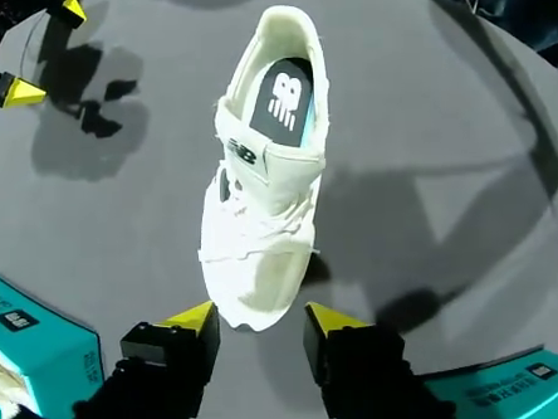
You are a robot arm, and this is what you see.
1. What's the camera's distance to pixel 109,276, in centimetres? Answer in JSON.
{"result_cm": 27.4}
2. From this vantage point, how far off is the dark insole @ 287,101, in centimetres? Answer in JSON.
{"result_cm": 24.5}
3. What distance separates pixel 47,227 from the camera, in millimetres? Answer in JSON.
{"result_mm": 278}
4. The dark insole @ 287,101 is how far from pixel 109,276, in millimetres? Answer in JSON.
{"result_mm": 288}
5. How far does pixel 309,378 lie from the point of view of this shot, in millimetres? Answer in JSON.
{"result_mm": 265}
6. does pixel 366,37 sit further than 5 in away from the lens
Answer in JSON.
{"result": true}
